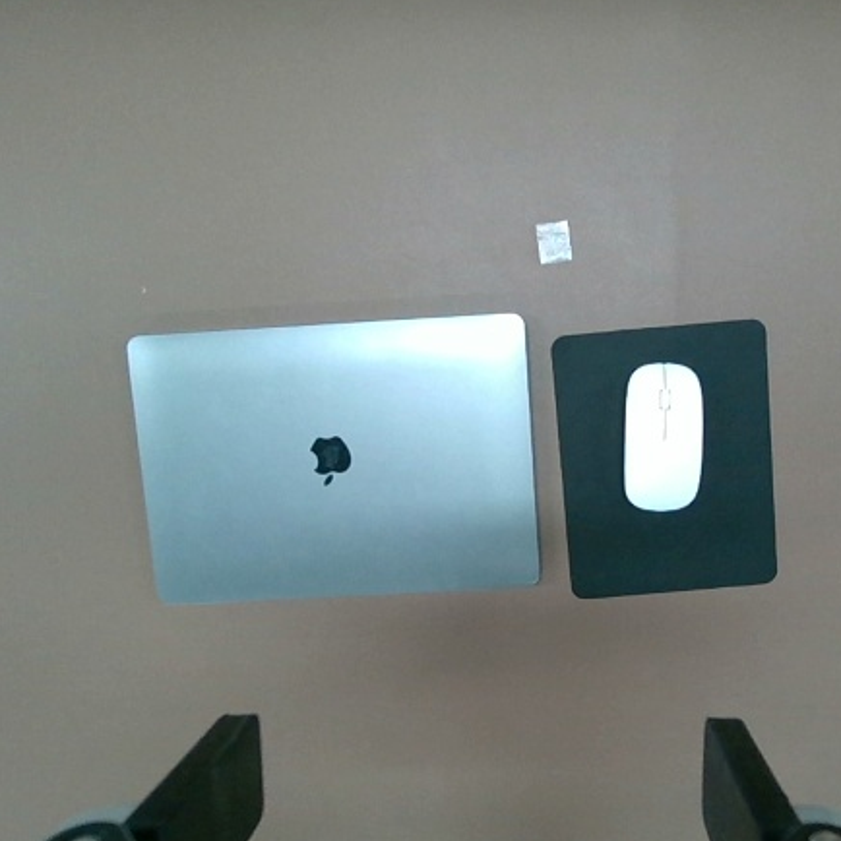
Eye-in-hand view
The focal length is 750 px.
How far must I translate sideways so my jaws align with the white mouse? Give it in centimeters.
Answer:
right by 11.2 cm
Lateral shift needed to align the end effector with the laptop? Give it in centimeters.
Answer:
left by 14.9 cm
Please estimate how far the laptop lies ahead of the gripper tips along its pointing axis. Give it in centimeters.
Answer:
41.5 cm
What's the along-axis gap between the gripper tips and the white mouse? Give it in centimeters.
Answer:
41.7 cm
